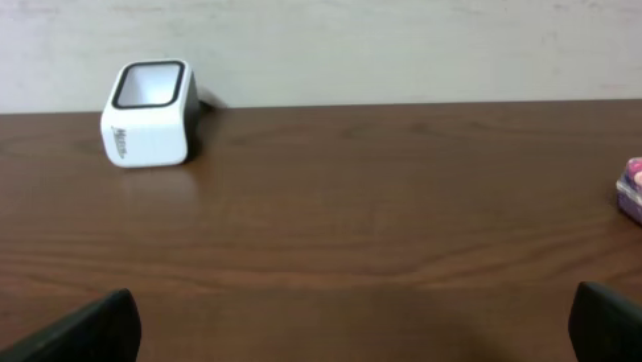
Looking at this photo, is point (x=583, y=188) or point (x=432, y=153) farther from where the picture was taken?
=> Point (x=432, y=153).
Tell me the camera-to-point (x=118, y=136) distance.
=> 18in.
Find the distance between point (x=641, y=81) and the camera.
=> 22in.
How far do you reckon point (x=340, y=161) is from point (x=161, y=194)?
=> 7in.
